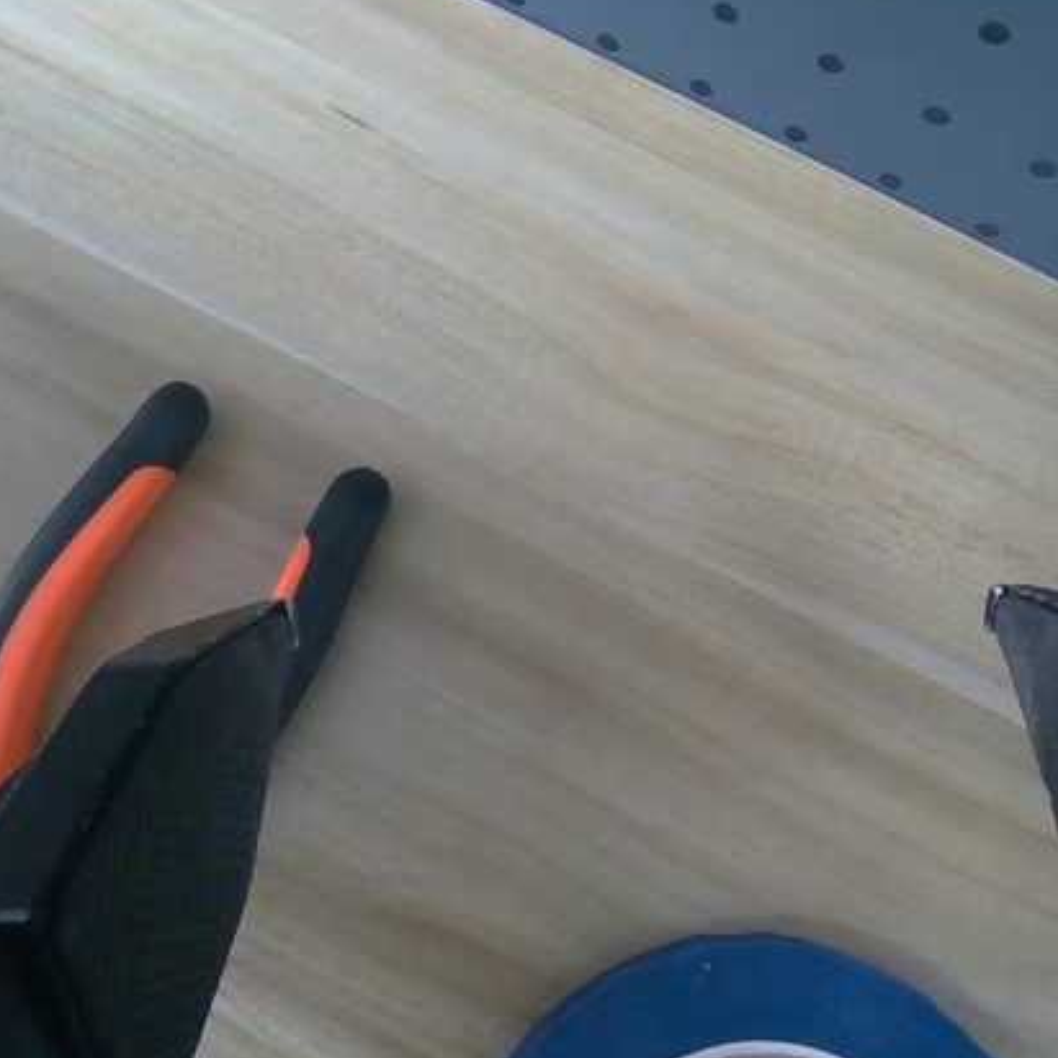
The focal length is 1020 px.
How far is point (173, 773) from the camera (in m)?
0.074
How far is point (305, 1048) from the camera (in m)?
0.177
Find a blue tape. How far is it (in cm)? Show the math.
Pixel: (758, 984)
Opposite edges: (522, 1041), (980, 1048)
Apparent span = sqrt((980 - 522)**2 + (1048 - 1041)**2) = 458 px
Actual span ~ 8.1 cm
Distance = focal length * actual span / apparent span = 1020 * 8.1 / 458 = 18.0 cm
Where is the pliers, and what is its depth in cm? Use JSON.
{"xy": [55, 621], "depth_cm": 17.7}
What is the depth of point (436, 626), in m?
0.200
